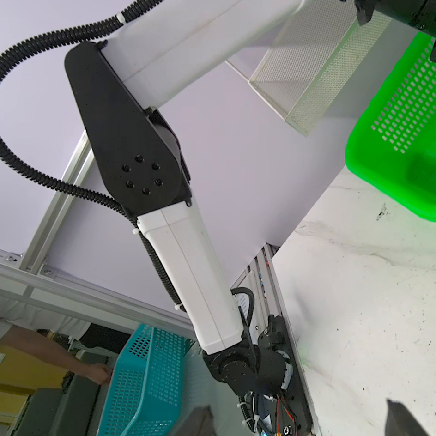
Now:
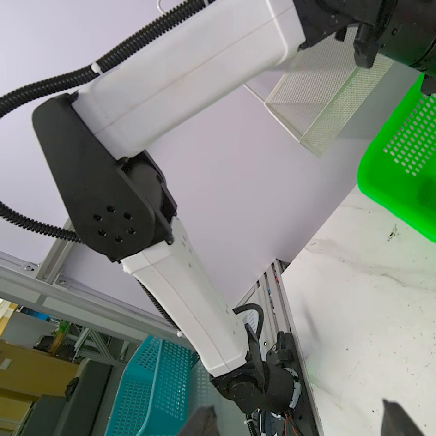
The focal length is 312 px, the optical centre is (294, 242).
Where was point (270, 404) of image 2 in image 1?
[263, 385]
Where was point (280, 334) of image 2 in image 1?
[271, 317]
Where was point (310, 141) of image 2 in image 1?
[296, 119]
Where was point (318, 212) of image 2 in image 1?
[307, 194]
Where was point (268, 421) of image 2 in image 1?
[261, 404]
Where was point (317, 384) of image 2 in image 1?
[309, 364]
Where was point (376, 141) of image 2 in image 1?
[363, 118]
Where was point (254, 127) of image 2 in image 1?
[239, 107]
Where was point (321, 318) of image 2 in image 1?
[311, 300]
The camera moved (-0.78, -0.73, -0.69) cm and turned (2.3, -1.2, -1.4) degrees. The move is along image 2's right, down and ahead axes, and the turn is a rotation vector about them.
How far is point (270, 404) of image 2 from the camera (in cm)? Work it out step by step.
Match in image 1: (263, 385)
Lens distortion: small, but non-square pixels can throw off triangulation
Depth ≈ 44.8 cm
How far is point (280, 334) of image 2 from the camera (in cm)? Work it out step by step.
Match in image 1: (271, 317)
Lens distortion: small, but non-square pixels can throw off triangulation
Depth ≈ 56.3 cm
